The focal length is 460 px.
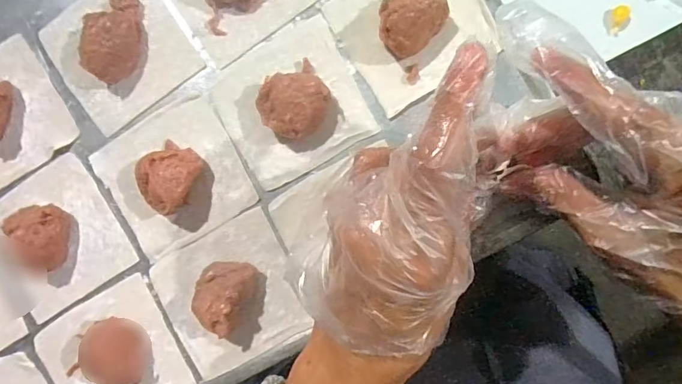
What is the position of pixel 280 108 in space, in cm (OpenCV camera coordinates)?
(-3.4, -4.6, 25.3)

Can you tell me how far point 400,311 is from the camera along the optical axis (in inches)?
7.22

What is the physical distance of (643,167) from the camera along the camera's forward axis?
17.7 centimetres

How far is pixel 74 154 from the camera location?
0.934 ft

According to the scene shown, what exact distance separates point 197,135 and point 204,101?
0.070 feet

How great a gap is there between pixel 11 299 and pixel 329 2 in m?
0.268

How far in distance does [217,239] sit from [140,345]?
0.264 ft

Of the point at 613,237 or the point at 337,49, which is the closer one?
the point at 613,237

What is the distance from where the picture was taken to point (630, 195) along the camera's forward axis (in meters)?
0.200

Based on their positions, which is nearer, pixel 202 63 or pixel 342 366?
pixel 342 366

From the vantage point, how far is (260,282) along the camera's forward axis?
271mm

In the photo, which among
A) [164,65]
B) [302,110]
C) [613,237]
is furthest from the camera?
[164,65]

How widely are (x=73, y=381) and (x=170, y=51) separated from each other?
0.695 ft

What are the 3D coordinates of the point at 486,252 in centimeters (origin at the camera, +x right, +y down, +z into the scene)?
(8.2, 3.4, 25.7)

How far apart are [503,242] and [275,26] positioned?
7.25 inches

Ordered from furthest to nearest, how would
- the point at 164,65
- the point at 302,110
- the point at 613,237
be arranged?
the point at 164,65
the point at 302,110
the point at 613,237

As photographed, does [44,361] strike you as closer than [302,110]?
No

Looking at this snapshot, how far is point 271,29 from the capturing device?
27.5 centimetres

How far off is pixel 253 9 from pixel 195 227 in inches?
5.34

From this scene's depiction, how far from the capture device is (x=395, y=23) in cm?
24.1

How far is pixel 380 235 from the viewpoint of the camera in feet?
0.563

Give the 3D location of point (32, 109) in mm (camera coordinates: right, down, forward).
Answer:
(-192, -51, 284)

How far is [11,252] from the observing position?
11.10 inches
